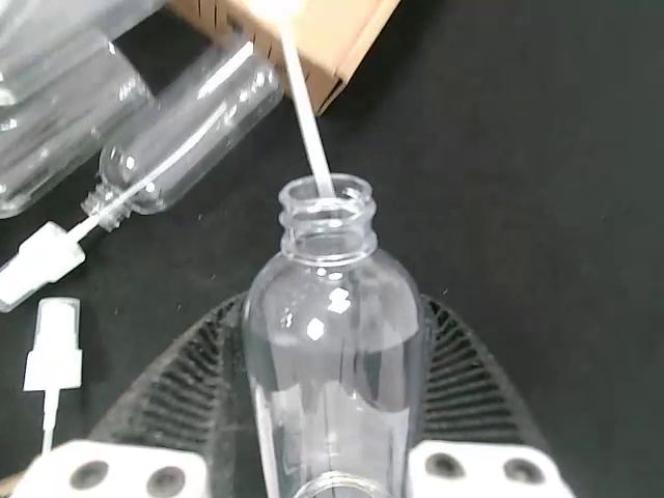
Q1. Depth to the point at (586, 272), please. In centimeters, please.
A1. 31.6

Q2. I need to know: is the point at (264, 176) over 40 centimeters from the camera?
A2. no

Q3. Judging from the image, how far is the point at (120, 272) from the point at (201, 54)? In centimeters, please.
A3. 12.7

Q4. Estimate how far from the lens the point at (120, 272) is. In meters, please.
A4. 0.247

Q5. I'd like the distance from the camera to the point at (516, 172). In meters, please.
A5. 0.308

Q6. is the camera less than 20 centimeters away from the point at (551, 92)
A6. no

